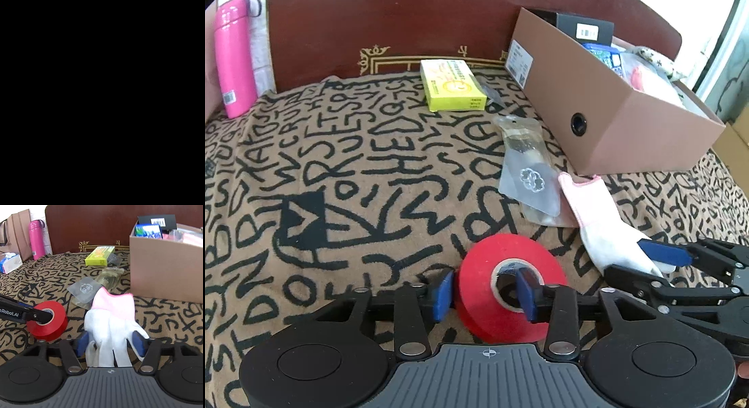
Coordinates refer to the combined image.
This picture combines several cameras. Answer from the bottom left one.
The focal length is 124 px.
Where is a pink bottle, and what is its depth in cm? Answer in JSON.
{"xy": [35, 237], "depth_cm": 42.9}
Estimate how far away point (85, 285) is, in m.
0.232
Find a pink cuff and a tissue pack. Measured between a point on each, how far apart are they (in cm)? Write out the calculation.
Pink cuff: at (115, 305), depth ~ 19.8 cm
Tissue pack: at (9, 262), depth ~ 38.8 cm
Offset across the image ~ 49.5 cm
Depth offset = 38.8 - 19.8 = 19.0 cm
Total distance = sqrt(offset across the image**2 + depth offset**2) = sqrt(49.5**2 + 19.0**2) = 53.0 cm
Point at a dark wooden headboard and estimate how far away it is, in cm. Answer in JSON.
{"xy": [99, 221], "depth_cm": 38.5}
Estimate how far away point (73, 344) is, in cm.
9.4
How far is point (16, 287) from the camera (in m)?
0.304
